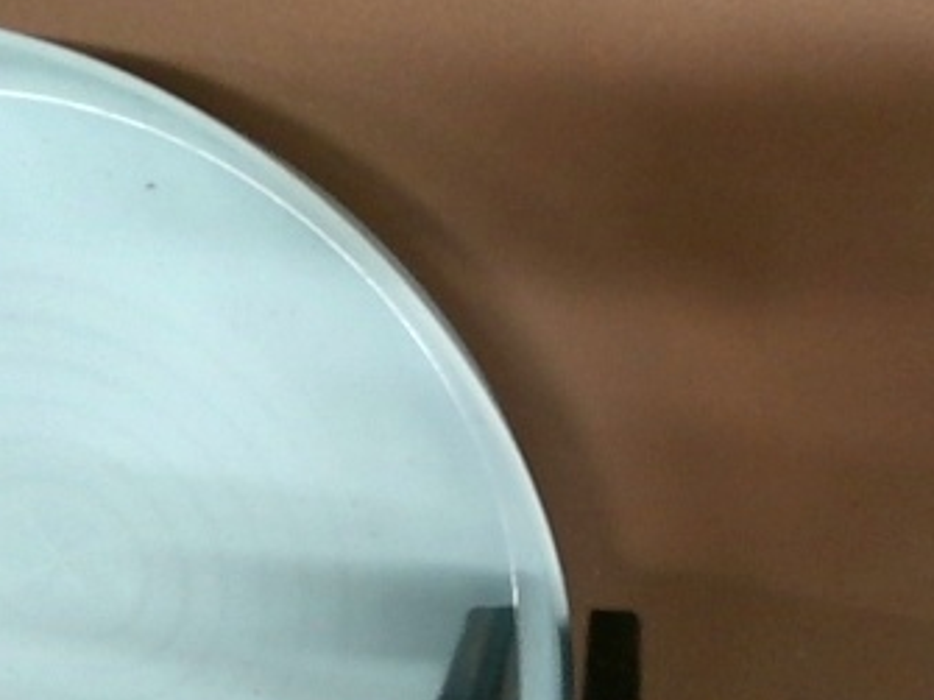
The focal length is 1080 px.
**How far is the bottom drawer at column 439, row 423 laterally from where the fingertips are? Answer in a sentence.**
I can't see the bottom drawer here.

